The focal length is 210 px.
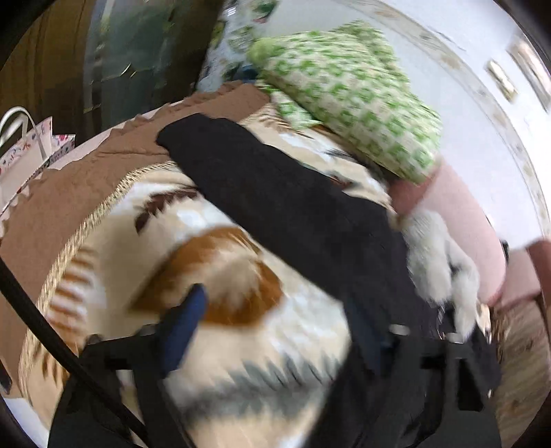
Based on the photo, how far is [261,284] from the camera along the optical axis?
0.679 ft

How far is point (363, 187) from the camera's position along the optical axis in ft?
1.443

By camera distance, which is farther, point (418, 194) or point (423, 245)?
point (418, 194)

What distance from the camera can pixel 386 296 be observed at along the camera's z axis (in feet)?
0.754

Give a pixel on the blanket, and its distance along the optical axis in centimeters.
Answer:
(120,241), 17.4 centimeters

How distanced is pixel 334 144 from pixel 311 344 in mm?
448

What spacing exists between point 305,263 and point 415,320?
234mm

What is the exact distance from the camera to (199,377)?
0.140 m

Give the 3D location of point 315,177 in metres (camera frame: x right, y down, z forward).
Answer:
(0.062, -0.080, 0.312)

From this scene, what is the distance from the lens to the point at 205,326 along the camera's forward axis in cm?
17.1

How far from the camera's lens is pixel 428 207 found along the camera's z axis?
488 mm

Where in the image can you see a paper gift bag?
[31, 151]

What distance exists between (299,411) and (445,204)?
0.625 metres

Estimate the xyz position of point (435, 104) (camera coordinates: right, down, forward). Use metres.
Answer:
(0.585, -0.456, 0.498)

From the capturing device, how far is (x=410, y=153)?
0.374 metres

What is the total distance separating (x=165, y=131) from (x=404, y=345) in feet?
1.131

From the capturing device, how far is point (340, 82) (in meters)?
0.368

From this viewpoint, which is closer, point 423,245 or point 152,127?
point 152,127

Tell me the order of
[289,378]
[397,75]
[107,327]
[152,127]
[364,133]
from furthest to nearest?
[397,75]
[364,133]
[152,127]
[289,378]
[107,327]
